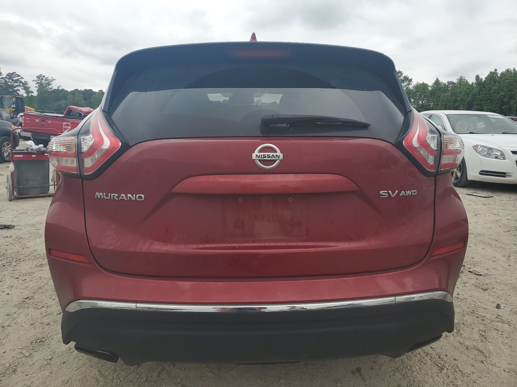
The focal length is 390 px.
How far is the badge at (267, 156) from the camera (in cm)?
138.8
